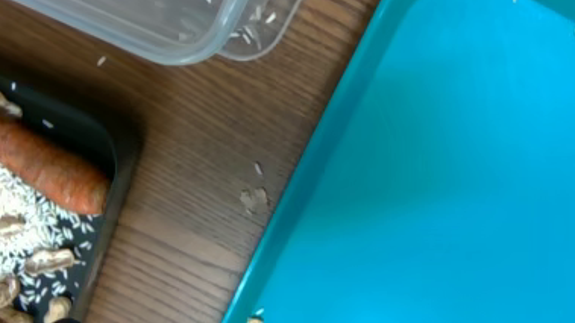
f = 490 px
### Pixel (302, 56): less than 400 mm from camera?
Yes

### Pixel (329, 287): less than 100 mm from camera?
No

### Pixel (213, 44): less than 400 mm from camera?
Yes

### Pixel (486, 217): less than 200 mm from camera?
No

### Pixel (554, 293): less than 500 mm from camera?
Yes

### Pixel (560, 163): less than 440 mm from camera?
Yes

